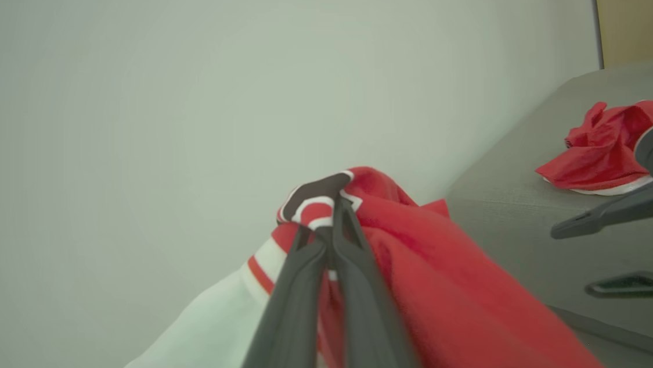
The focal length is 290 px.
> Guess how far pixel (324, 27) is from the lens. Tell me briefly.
The camera is separated from pixel (324, 27) by 551 mm.
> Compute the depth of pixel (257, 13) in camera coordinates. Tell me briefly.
The photo places pixel (257, 13) at a depth of 484 mm.
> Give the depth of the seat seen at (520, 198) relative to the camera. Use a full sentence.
In camera coordinates, the seat seen at (520, 198) has a depth of 551 mm.
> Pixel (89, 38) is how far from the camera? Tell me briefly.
The range from the camera to pixel (89, 38) is 374 mm.
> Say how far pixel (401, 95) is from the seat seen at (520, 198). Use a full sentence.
The direct distance between pixel (401, 95) and the seat seen at (520, 198) works out to 347 mm.
